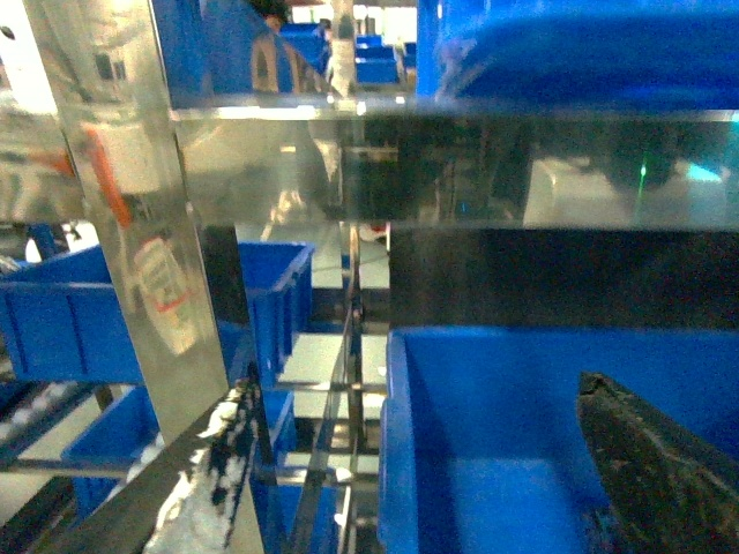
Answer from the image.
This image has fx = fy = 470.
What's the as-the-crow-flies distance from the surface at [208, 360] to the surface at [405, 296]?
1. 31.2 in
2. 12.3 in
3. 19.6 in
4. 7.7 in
2.

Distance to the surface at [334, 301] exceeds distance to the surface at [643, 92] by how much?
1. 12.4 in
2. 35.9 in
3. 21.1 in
2.

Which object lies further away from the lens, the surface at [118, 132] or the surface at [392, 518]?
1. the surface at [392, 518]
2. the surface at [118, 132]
1.

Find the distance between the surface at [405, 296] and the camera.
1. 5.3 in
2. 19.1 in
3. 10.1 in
2.

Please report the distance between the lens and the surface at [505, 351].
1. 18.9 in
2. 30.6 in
1.

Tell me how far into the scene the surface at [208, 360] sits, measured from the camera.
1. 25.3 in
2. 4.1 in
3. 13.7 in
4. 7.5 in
4.

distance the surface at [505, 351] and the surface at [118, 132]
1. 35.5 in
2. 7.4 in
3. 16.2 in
3.

